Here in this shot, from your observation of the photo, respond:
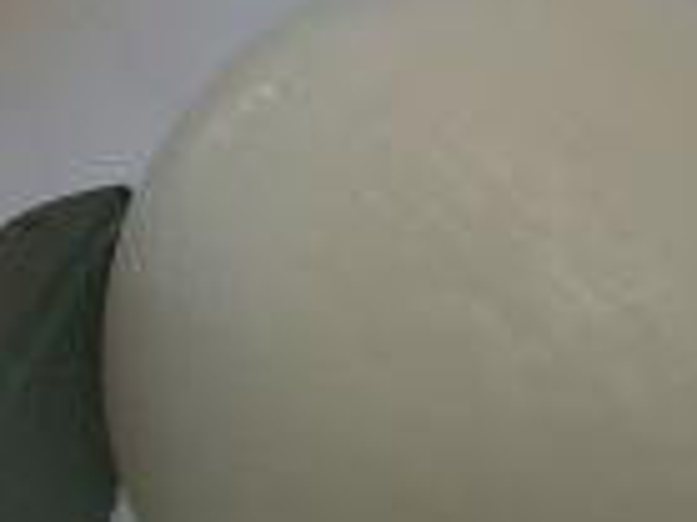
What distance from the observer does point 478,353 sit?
0.073 metres

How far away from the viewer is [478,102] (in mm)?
76

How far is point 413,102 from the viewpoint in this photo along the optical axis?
7.7 cm

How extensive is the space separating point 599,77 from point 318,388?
0.029 m

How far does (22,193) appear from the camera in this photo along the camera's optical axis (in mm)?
164

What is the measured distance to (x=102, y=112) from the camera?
165 millimetres

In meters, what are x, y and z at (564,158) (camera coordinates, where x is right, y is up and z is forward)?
(0.015, 0.007, 0.075)

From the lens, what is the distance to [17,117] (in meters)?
0.167

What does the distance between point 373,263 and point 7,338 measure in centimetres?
2.5

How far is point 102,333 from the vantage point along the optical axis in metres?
0.087

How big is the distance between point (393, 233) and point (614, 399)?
0.018 m

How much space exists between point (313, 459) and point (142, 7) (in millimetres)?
112

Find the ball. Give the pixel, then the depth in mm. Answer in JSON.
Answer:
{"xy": [529, 353], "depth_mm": 73}

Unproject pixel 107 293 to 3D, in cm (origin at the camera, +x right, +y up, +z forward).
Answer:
(-1.8, -0.2, 8.5)

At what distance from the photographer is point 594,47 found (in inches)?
3.05
